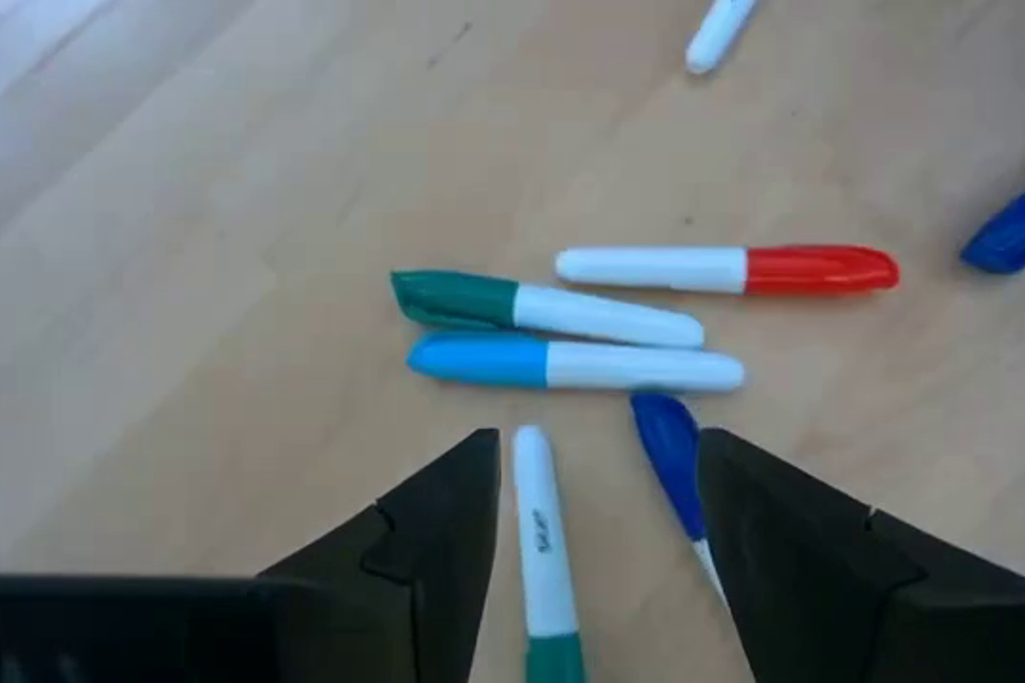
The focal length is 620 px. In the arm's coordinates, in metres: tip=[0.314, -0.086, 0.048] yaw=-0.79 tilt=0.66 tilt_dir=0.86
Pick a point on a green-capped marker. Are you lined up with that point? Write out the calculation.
Green-capped marker: pixel (538, 310)
Spot straight below the gripper: (575, 485)
Error right in the image ≈ -0.009 m
Error up in the image ≈ 0.045 m
Image right, in the arm's axes = (cos(yaw), sin(yaw)) = (cos(-0.79), sin(-0.79)) = (0.704, -0.710)
Image up, in the arm's axes = (-sin(yaw), cos(yaw)) = (0.710, 0.704)
Move = error right × image right + error up × image up = -0.009 × (0.704, -0.710) + 0.045 × (0.710, 0.704) = (0.026, 0.038) m
Goal = tip + move = (0.314, -0.086) + (0.026, 0.038) = (0.340, -0.048) m
Length of the move = √(0.026² + 0.038²) = 0.046 m
Lined up (within 0.02 m)? 0.046 ≥ 0.02, so no
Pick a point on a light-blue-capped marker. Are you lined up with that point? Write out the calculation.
Light-blue-capped marker: pixel (564, 365)
Spot straight below the gripper: (575, 485)
Error right in the image ≈ -0.002 m
Error up in the image ≈ 0.029 m
Image right, in the arm's axes = (cos(yaw), sin(yaw)) = (cos(-0.79), sin(-0.79)) = (0.704, -0.710)
Image up, in the arm's axes = (-sin(yaw), cos(yaw)) = (0.710, 0.704)
Move = error right × image right + error up × image up = -0.002 × (0.704, -0.710) + 0.029 × (0.710, 0.704) = (0.019, 0.022) m
Goal = tip + move = (0.314, -0.086) + (0.019, 0.022) = (0.333, -0.064) m
Length of the move = √(0.019² + 0.022²) = 0.029 m
Lined up (within 0.02 m)? 0.029 ≥ 0.02, so no
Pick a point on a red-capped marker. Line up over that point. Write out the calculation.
Red-capped marker: pixel (729, 270)
Spot straight below the gripper: (575, 485)
Error right in the image ≈ 0.042 m
Error up in the image ≈ 0.054 m
Image right, in the arm's axes = (cos(yaw), sin(yaw)) = (cos(-0.79), sin(-0.79)) = (0.704, -0.710)
Image up, in the arm's axes = (-sin(yaw), cos(yaw)) = (0.710, 0.704)
Move = error right × image right + error up × image up = 0.042 × (0.704, -0.710) + 0.054 × (0.710, 0.704) = (0.068, 0.008) m
Goal = tip + move = (0.314, -0.086) + (0.068, 0.008) = (0.382, -0.078) m
Length of the move = √(0.068² + 0.008²) = 0.068 m
Lined up before the move (within 0.02 m)? 0.068 ≥ 0.02, so no
